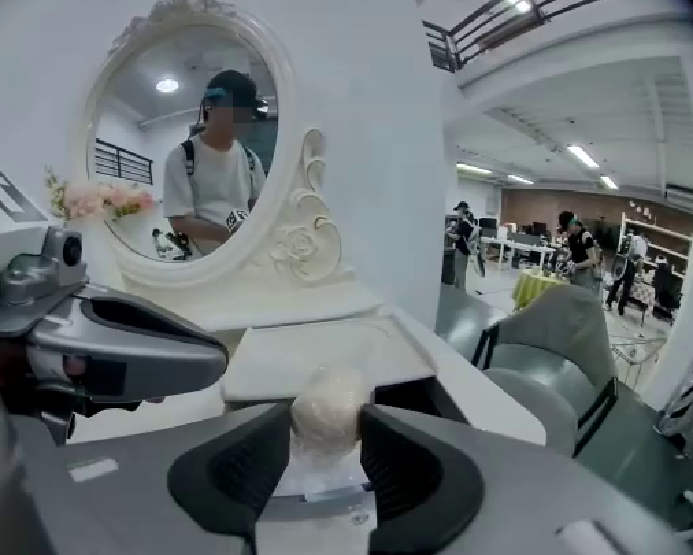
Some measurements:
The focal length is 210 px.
distance camera to point (391, 387):
20.7 cm.
d(point (470, 373), point (441, 406)):
12.8 cm.
farther from viewpoint point (441, 406) vs point (470, 373):
Point (470, 373).
farther of point (178, 321) and point (349, 339):
Point (349, 339).
